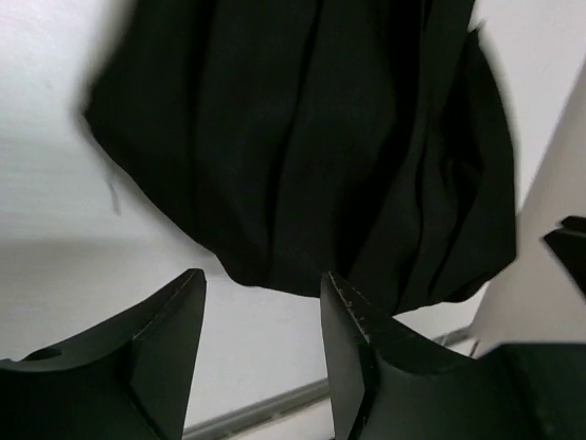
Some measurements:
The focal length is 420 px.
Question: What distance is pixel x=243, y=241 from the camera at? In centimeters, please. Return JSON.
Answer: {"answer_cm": 25.5}

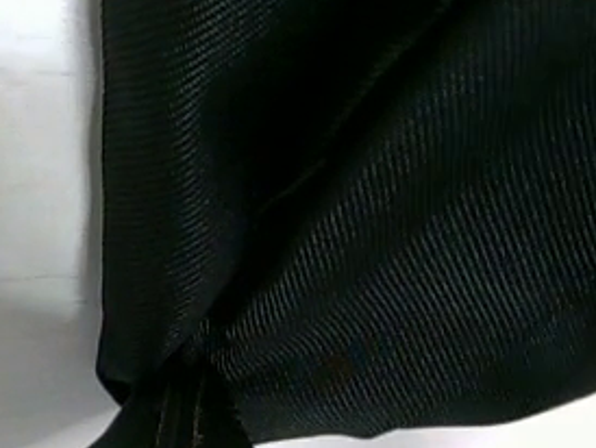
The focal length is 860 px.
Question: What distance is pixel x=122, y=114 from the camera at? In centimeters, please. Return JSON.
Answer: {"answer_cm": 11.6}

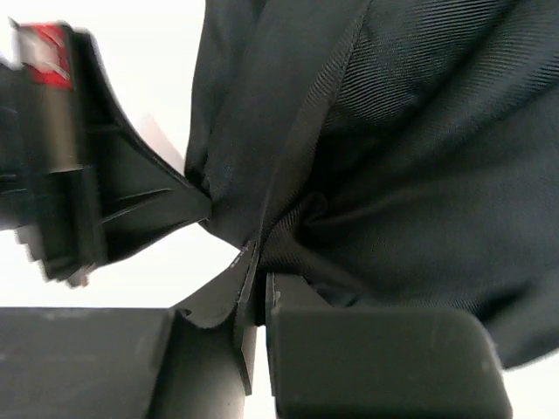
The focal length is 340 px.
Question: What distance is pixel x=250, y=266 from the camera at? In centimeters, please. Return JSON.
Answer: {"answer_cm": 11.4}

